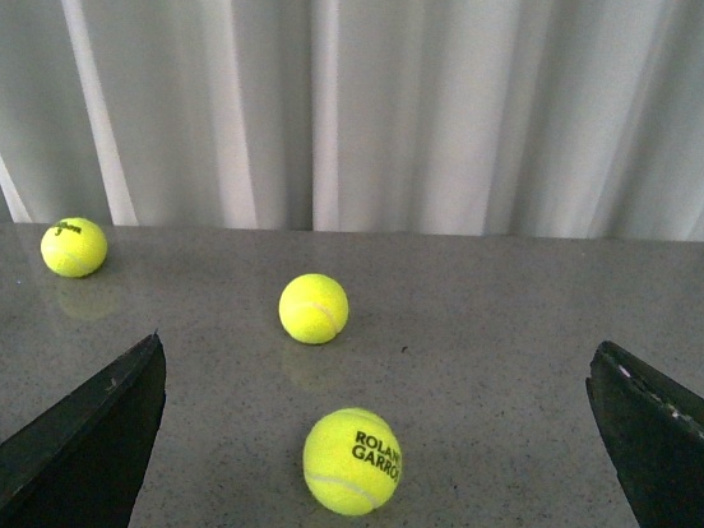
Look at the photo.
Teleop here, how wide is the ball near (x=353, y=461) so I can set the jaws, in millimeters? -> approx. 66 mm
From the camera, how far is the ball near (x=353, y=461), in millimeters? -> approx. 328 mm
